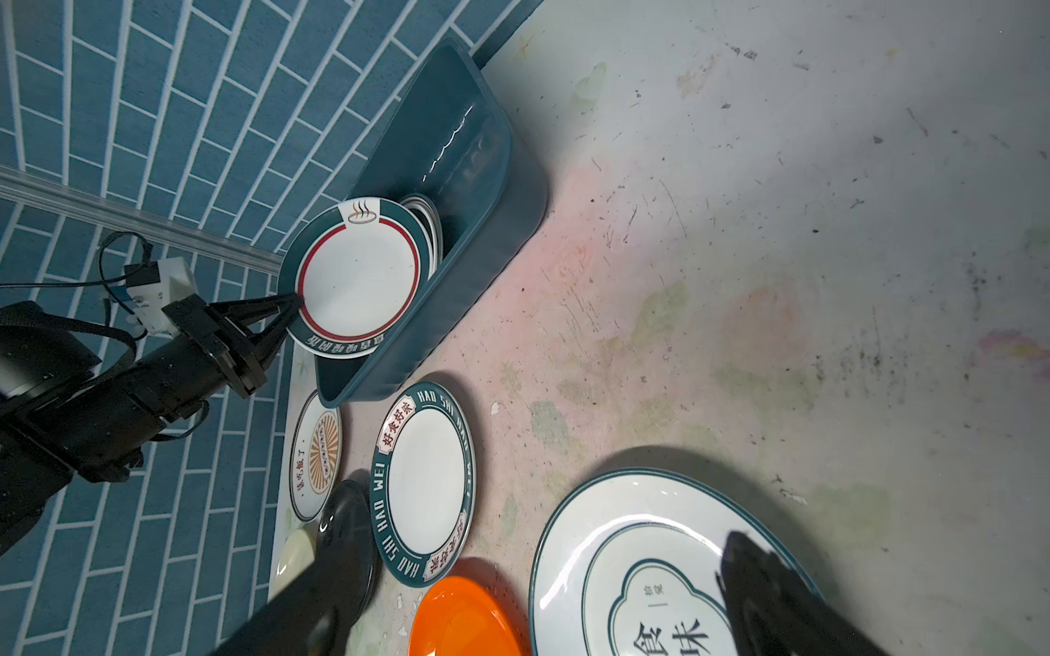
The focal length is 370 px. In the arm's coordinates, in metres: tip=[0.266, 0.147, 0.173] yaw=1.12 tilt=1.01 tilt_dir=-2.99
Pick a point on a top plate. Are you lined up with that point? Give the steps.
Top plate: at (355, 265)
Where the gripper would land if lowered straight down: (711, 507)
Offset right in the picture ≈ -0.337 m
Offset up in the picture ≈ 0.229 m
Picture right, in the arm's axes = (cos(yaw), sin(yaw)) = (cos(1.12), sin(1.12)) = (0.436, 0.900)
Picture up, in the arm's axes = (-sin(yaw), cos(yaw)) = (-0.900, 0.436)
Move = offset right × picture right + offset up × picture up = -0.337 × (0.436, 0.900) + 0.229 × (-0.900, 0.436) = (-0.353, -0.203) m
New position = tip + move = (0.266, 0.147) + (-0.353, -0.203) = (-0.087, -0.056) m
Distance to move = √((-0.353)² + (-0.203)²) = 0.407 m
Lined up (within 0.02 m)? 0.407 ≥ 0.02, so no
